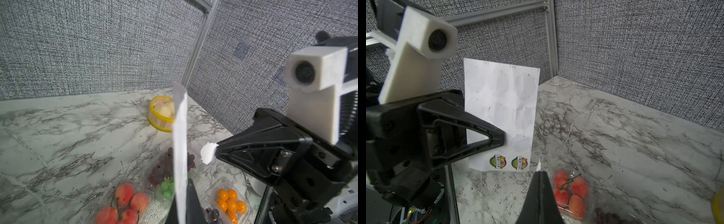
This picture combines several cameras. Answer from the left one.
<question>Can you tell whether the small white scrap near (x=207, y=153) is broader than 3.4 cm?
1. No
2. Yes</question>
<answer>1</answer>
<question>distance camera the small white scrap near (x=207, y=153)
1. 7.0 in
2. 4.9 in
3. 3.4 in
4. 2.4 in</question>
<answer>2</answer>
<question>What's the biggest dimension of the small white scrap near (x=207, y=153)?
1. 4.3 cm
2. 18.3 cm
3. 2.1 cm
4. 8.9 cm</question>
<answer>3</answer>
